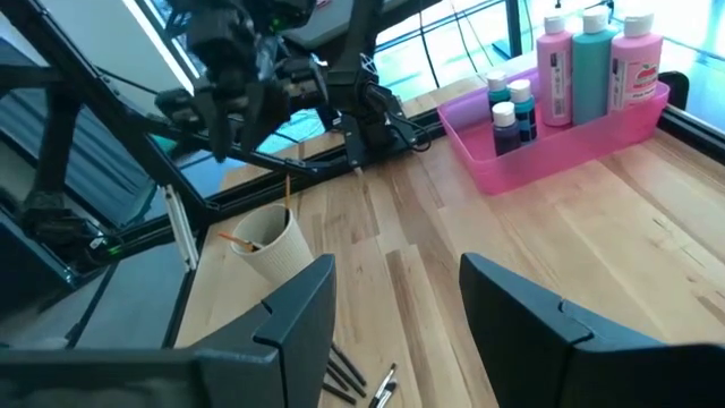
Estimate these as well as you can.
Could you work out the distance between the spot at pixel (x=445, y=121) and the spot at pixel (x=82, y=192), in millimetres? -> About 2703 mm.
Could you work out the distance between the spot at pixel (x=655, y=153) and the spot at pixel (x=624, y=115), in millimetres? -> About 69 mm.
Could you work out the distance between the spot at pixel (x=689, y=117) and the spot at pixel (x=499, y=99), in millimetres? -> About 232 mm.
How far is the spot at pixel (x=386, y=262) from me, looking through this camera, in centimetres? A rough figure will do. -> About 48 cm.
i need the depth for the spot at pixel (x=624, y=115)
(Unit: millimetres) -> About 447 mm.
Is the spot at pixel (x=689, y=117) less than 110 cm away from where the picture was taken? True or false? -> True.
